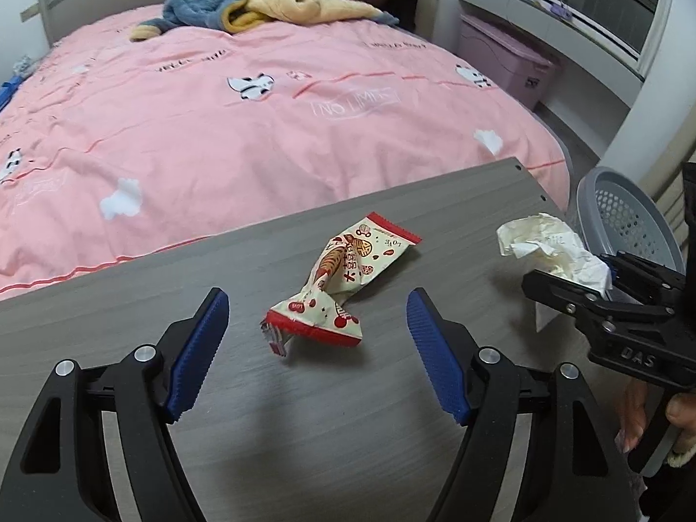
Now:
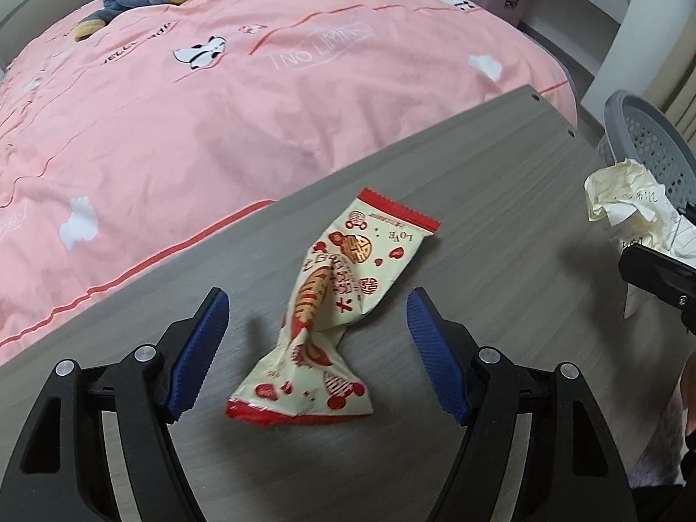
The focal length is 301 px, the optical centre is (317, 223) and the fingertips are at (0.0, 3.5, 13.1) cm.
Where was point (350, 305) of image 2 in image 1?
[353, 277]
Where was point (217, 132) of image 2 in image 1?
[260, 156]
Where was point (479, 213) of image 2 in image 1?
[452, 241]
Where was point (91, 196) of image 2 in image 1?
[141, 180]
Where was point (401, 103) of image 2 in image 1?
[410, 161]
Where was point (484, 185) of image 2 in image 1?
[460, 223]
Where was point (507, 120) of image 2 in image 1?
[491, 181]
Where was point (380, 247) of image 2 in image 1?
[378, 248]
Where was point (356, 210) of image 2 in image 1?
[364, 224]
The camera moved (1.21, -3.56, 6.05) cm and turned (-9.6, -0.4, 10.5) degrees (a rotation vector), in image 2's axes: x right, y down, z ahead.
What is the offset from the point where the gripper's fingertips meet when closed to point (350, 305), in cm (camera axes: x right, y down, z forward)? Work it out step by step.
Match in image 1: (353, 277)
Lens distortion: small
Without the rotation = (353, 277) rotated by (9.6, 0.4, -10.5) degrees = (359, 219)
Shift in y = 219 - 305 = -86 px
Pixels from centre = 219 - 223 = -4 px
Depth = (focal length · move down - pixels from centre · move ahead) / shift = (301 · (-3.56) - (-4) · 6.05) / (-86) = (-1071.56 - (-24.2)) / (-86) = -1047.36 / (-86) = 12.2 cm
Right of the camera = (x - centre x) · depth / focal length = (350 - 317) · 12.2 / 301 = 1.3 cm
Down from the camera = (y - centre y) · depth / focal length = (305 - 223) · 12.2 / 301 = 3.3 cm
Offset = (right, down, depth) - fingertips = (1.3, 3.3, 12.2) - (0.0, 3.5, 13.1) = (1.3, -0.2, -0.9) cm
Would closing now pinch that exact spot? yes
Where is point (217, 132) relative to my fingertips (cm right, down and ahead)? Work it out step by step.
Match in image 1: (260, 156)
Lens distortion: too large to triangulate
Estimated depth ≈ 27.7 cm
Right of the camera ≈ -9.9 cm
Down from the camera ≈ -9.0 cm
Offset = (right, down, depth) - fingertips = (-9.9, -9.0, 27.7) - (0.0, 3.5, 13.1) = (-9.9, -12.5, 14.6) cm
Would closing now pinch that exact spot? no
